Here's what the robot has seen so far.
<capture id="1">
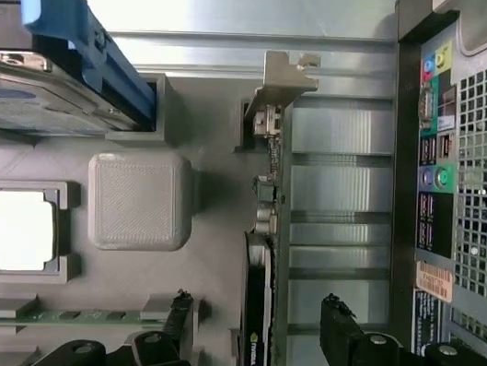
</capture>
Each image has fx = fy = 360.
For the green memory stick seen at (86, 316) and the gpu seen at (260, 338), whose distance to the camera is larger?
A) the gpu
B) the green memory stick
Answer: B) the green memory stick
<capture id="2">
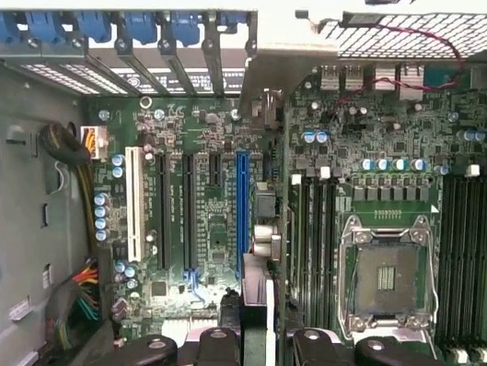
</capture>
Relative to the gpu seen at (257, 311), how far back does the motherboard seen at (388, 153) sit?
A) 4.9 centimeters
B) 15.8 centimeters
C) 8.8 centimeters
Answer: B) 15.8 centimeters
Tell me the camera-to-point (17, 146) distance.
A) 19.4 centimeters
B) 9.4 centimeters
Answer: A) 19.4 centimeters
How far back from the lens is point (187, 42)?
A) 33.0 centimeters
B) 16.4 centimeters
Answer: B) 16.4 centimeters
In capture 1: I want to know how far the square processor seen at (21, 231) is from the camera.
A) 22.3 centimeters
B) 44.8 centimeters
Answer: A) 22.3 centimeters
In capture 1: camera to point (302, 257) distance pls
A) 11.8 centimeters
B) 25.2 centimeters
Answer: B) 25.2 centimeters
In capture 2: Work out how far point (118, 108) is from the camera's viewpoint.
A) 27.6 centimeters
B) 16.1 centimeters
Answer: A) 27.6 centimeters
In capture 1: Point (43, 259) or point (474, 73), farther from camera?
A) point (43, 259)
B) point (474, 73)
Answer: A) point (43, 259)
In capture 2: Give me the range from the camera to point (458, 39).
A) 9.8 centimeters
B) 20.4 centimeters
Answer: B) 20.4 centimeters
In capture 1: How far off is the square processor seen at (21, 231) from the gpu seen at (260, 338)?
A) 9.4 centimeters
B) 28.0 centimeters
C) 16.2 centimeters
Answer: C) 16.2 centimeters
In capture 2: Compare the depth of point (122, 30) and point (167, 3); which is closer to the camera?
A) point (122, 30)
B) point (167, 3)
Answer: B) point (167, 3)
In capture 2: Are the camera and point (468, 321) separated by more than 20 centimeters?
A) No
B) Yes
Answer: B) Yes
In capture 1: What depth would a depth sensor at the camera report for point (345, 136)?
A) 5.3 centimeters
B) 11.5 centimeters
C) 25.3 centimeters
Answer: C) 25.3 centimeters
